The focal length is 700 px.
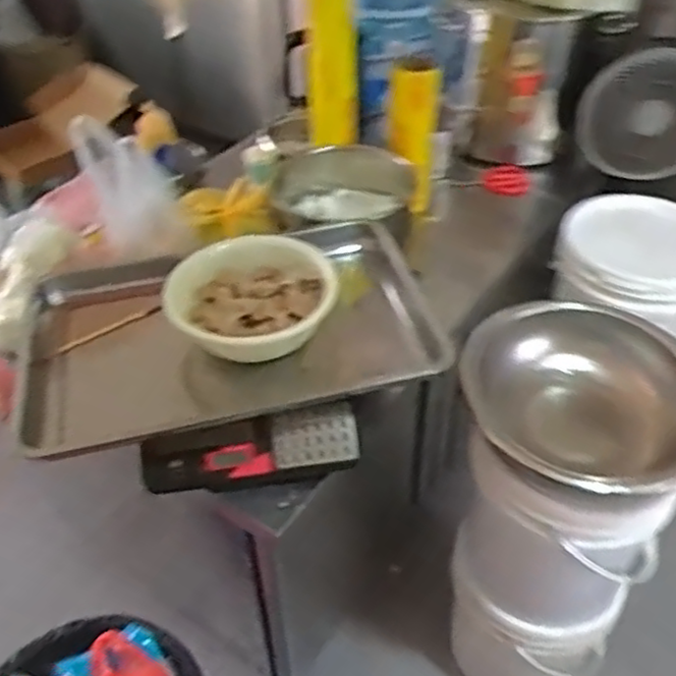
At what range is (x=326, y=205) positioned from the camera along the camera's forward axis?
1.488 m

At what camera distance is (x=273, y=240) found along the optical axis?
1085 mm

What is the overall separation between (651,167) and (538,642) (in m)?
1.086

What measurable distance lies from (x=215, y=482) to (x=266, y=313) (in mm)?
253

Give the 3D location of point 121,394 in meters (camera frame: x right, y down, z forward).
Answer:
(-0.383, 0.100, 1.249)

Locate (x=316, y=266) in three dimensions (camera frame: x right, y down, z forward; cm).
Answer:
(-3.4, -11.2, 109.1)

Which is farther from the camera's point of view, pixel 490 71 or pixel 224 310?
pixel 490 71

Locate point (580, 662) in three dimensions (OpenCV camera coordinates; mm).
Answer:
(480, 641, 1412)

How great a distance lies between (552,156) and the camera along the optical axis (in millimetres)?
1715

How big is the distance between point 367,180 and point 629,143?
61.9 cm

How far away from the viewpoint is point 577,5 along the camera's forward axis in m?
1.440

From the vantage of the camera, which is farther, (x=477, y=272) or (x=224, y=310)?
(x=477, y=272)

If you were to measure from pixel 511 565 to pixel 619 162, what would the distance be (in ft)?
3.175

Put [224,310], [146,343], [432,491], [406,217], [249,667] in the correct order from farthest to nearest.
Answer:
[432,491] > [249,667] > [406,217] > [146,343] > [224,310]

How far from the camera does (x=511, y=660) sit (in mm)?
1474

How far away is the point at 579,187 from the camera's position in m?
1.808

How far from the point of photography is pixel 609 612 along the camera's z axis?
1323 mm

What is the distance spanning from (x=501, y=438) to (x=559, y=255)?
0.618 m

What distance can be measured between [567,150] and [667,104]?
0.280 m

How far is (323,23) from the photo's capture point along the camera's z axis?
1.292 m

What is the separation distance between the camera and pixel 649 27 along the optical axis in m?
2.050

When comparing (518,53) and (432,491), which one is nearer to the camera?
(518,53)

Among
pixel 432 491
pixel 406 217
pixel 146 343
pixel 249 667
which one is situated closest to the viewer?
pixel 146 343
